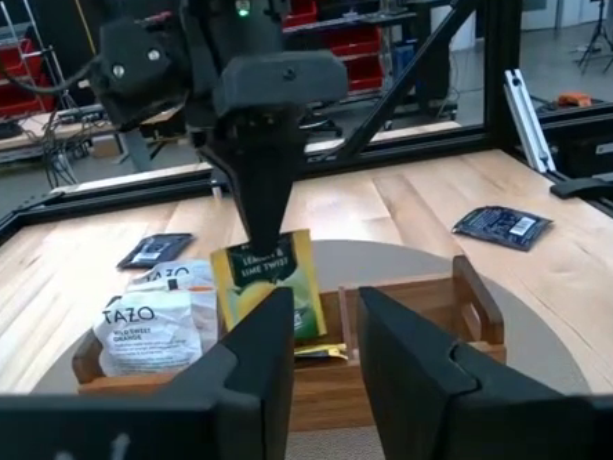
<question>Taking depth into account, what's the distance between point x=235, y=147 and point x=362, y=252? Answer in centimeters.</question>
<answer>23.1 cm</answer>
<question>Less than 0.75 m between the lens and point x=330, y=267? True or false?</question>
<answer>true</answer>
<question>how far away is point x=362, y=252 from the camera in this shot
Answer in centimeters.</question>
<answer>44.6 cm</answer>
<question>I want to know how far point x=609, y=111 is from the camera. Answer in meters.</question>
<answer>0.674 m</answer>
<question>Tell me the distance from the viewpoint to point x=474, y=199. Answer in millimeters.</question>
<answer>519 mm</answer>
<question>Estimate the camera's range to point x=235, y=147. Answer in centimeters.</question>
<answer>24.6 cm</answer>
